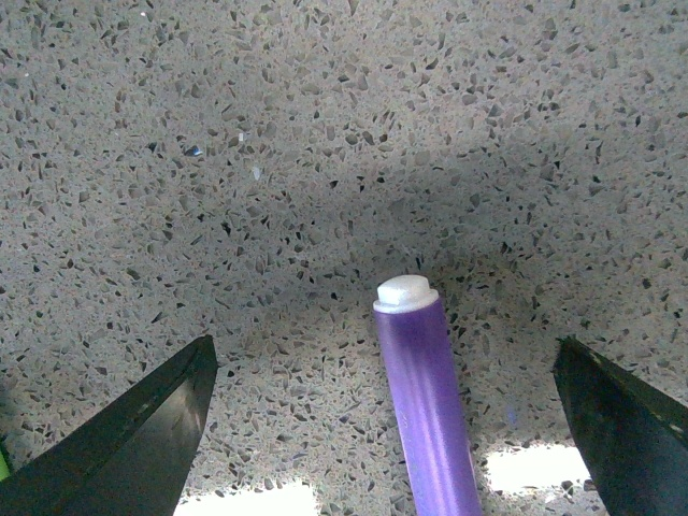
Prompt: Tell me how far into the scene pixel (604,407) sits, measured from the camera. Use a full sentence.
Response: From where the picture was taken, pixel (604,407) is about 8.6 cm away.

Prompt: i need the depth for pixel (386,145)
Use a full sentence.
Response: The range from the camera to pixel (386,145) is 10.3 cm.

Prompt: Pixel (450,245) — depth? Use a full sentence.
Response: The image puts pixel (450,245) at a depth of 10.5 cm.

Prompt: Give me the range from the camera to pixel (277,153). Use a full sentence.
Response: The scene depth at pixel (277,153) is 10.5 cm.

